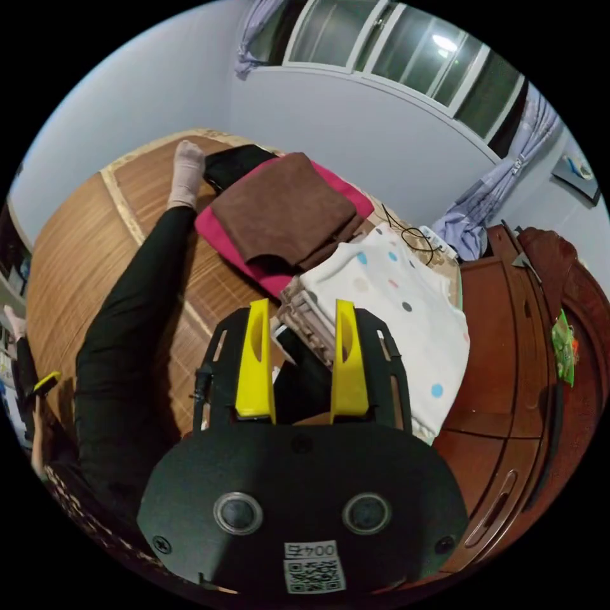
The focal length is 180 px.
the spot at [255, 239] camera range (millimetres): 298
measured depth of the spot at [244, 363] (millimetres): 75
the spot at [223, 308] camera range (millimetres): 422
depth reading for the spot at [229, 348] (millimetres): 81
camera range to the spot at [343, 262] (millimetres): 264
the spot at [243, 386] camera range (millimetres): 67
